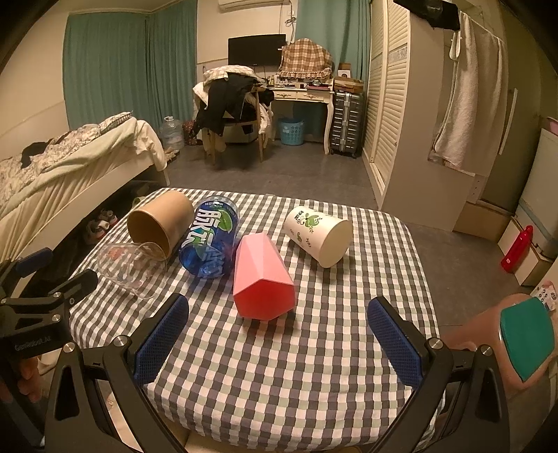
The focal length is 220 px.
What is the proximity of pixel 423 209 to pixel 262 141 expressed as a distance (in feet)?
5.04

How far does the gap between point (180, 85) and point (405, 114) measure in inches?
124.97

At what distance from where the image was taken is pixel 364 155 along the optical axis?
2.06 m

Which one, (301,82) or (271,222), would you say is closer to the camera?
(271,222)

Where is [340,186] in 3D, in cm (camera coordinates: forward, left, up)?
(164.4, -48.9, 38.0)

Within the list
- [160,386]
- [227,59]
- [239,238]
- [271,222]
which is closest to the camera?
[160,386]

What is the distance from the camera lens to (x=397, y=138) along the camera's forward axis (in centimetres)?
97.3

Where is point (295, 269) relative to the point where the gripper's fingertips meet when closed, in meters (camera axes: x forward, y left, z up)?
(0.168, -0.023, -0.013)

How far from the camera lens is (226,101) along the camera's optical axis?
133.6 cm

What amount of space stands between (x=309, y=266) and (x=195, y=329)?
0.17 m

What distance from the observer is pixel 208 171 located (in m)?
1.86

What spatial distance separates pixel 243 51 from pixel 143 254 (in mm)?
2846

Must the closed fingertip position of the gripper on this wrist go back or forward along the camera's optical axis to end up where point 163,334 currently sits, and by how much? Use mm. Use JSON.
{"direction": "back", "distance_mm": 52}

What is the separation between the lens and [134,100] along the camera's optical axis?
2280mm

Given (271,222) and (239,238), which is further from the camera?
(271,222)

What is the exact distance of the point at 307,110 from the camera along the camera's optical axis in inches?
89.14

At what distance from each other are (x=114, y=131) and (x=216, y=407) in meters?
1.51

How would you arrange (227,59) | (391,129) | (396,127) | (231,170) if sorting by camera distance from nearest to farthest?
(396,127), (391,129), (231,170), (227,59)

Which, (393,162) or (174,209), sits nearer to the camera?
(174,209)

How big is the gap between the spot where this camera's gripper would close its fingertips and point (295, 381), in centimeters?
12.1

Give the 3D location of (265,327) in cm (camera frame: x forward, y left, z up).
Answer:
(22.7, 1.5, -10.5)

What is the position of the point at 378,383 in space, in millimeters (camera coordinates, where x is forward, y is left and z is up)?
(167, -105, -156)

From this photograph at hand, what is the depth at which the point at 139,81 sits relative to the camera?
7.223ft

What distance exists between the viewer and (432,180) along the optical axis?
1.03 metres

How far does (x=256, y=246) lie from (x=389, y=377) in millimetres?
218

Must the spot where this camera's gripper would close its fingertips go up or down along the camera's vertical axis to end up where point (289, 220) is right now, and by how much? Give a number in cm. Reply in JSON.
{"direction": "up", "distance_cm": 5.6}

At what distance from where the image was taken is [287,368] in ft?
0.62
